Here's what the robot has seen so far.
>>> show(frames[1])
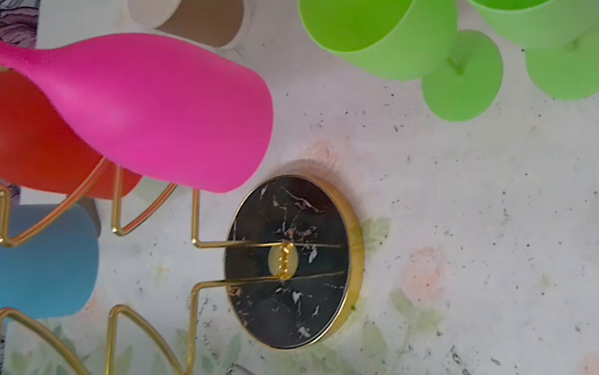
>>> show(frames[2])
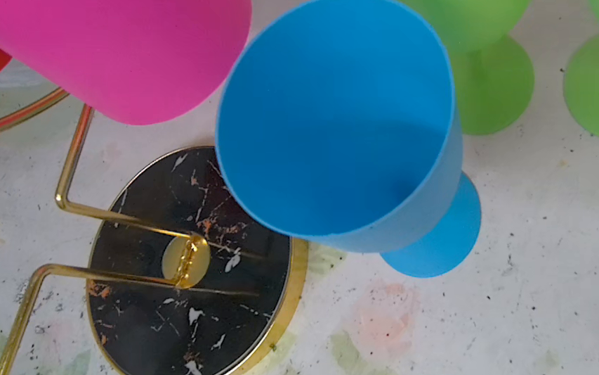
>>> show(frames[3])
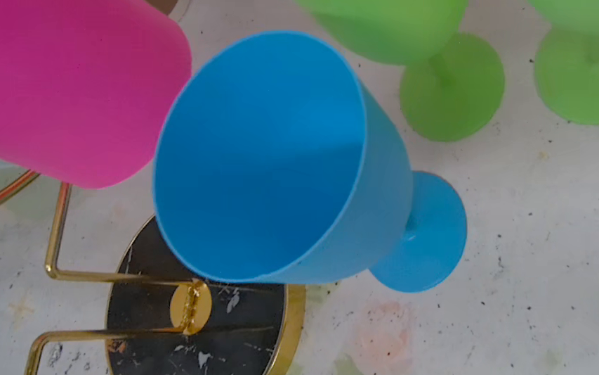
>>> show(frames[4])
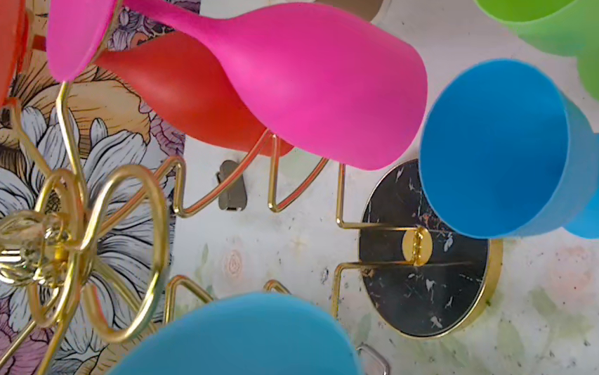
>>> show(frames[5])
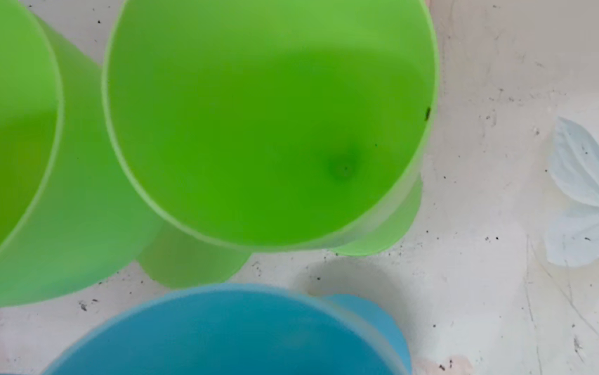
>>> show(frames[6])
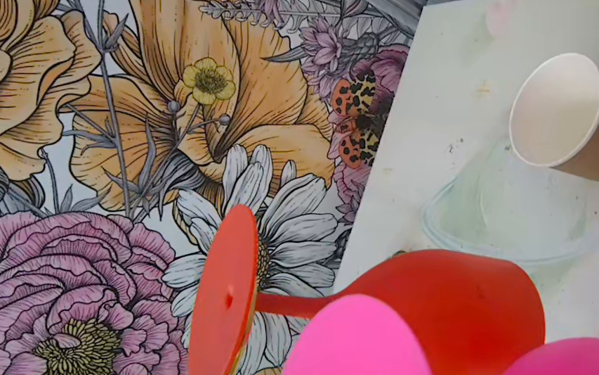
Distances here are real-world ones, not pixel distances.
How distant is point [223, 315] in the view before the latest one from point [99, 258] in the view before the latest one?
The distance is about 6.7 centimeters.
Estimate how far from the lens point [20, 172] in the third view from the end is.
Point [20, 172] in the third view from the end sits about 78.2 centimeters away.
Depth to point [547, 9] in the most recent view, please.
It's roughly 47.5 centimeters from the lens.
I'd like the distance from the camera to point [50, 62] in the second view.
Point [50, 62] in the second view sits about 18.7 centimeters away.
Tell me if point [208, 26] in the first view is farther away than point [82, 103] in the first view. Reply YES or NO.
YES
